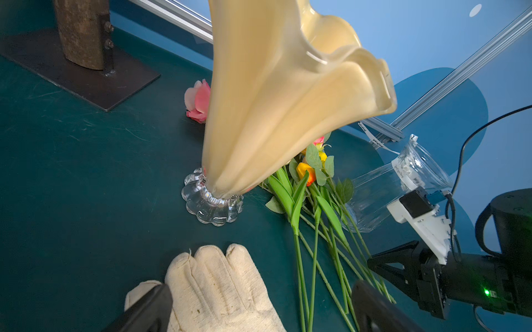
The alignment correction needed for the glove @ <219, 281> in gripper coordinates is 4.8 cm to the left and 10.2 cm down.
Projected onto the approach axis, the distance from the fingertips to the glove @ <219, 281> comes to 7.3 cm.
